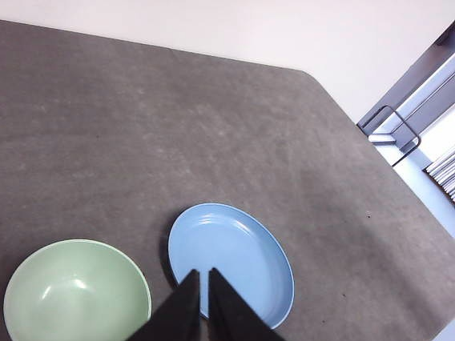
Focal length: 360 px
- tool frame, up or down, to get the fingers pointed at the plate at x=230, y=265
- Down
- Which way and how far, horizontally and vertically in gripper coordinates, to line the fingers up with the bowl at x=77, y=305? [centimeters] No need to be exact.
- Left by 14 cm and down by 18 cm
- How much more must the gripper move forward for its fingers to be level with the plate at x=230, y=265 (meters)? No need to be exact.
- About 0.35 m
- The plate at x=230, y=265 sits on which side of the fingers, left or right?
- Right
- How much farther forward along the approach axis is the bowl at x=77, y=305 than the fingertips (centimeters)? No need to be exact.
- About 22 cm
